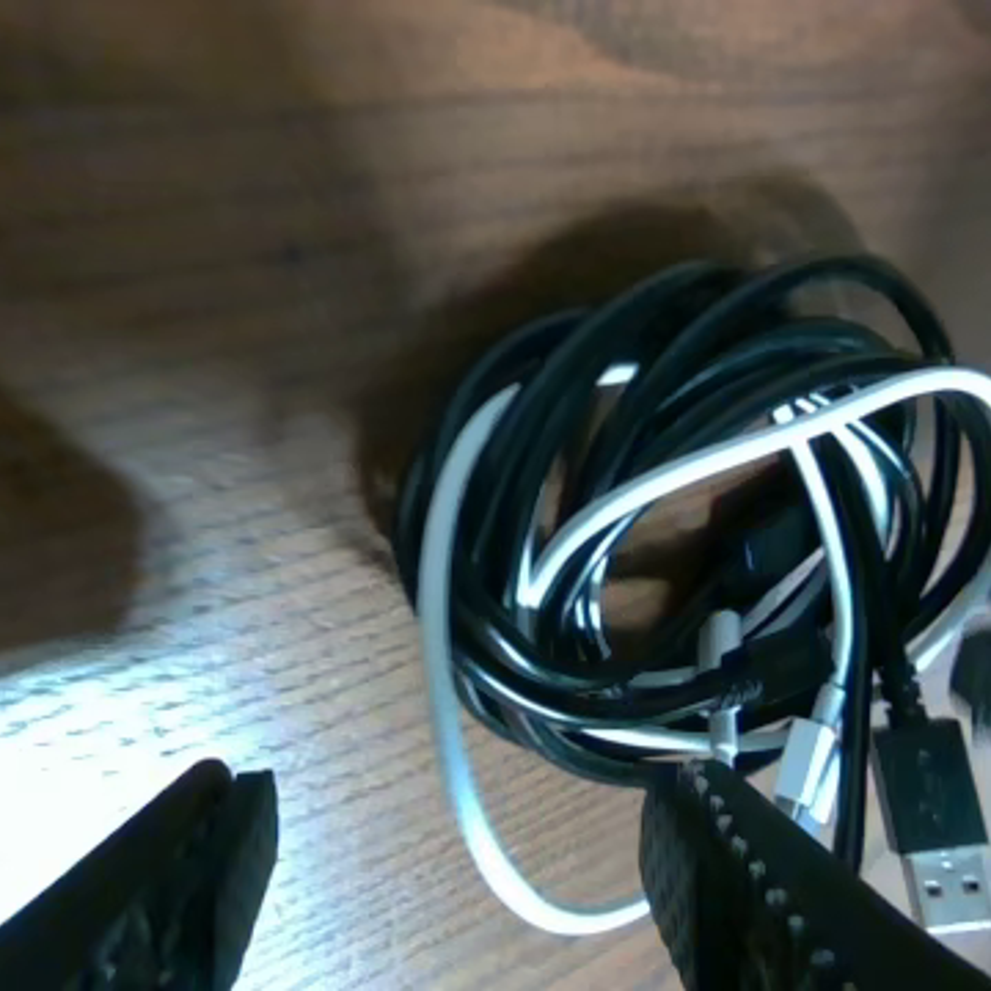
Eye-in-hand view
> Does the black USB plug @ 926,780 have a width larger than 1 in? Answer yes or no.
No
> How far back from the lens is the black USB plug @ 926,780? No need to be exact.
0.13 m
